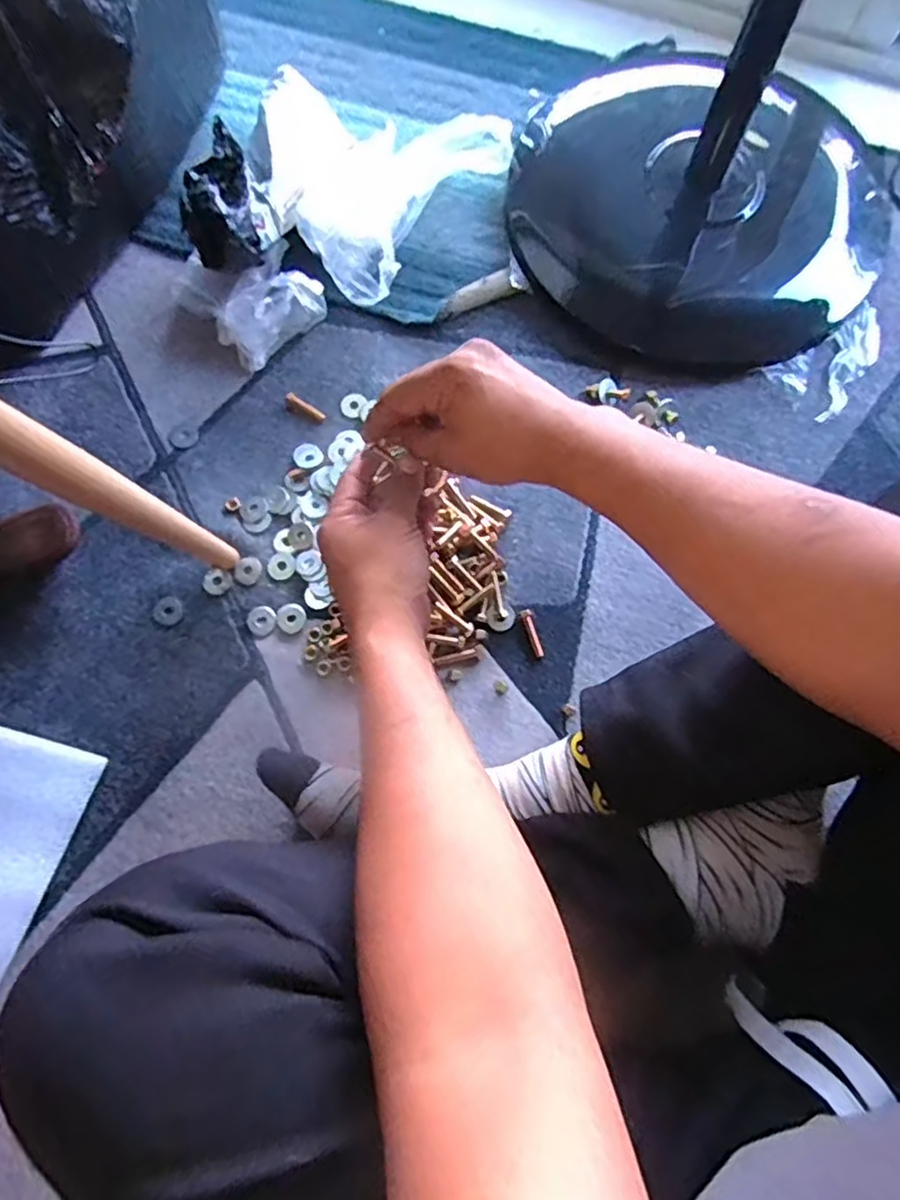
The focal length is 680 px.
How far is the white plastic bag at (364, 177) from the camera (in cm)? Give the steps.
Edge pixels: (259, 106), (508, 168)
Real size ≈ 24.7 cm
Apparent size = √((508 - 259)² + (168 - 106)²) = 257 px
Depth = focal length × real size / apparent size = 680 × 24.7 / 257 = 65.4 cm
